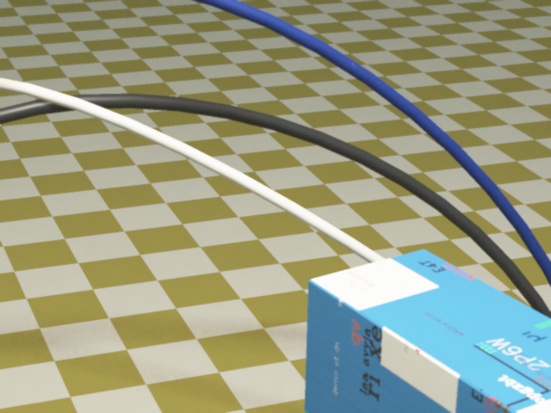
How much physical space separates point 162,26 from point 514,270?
1044mm

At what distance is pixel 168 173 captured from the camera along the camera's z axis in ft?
4.01

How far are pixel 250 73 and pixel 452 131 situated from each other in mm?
287

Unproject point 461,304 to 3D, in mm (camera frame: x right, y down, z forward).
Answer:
(76, 40, 539)

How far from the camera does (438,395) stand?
19.55 inches

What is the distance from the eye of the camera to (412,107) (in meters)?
0.67

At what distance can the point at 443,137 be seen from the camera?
0.68 m

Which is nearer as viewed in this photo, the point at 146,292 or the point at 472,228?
the point at 472,228

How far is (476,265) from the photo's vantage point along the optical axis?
1.04 m

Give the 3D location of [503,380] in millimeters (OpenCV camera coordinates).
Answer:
(83, 64, 481)

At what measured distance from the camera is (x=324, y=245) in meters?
1.07

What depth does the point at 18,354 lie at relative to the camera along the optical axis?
2.938 feet

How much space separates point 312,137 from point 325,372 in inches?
7.58

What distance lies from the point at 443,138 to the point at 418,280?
0.448 feet

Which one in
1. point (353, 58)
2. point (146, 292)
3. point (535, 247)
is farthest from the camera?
point (353, 58)

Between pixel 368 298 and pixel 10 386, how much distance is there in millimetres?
384

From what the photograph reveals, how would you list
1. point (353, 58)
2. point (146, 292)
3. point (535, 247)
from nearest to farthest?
point (535, 247) → point (146, 292) → point (353, 58)

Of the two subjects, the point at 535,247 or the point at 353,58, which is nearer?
the point at 535,247

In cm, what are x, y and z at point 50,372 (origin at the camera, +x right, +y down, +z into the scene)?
(-14.9, 11.0, 87.2)

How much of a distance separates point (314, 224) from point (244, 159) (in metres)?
0.60

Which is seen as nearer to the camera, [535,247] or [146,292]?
[535,247]

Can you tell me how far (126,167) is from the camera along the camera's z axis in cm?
123.4

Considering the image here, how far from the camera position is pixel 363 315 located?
529mm
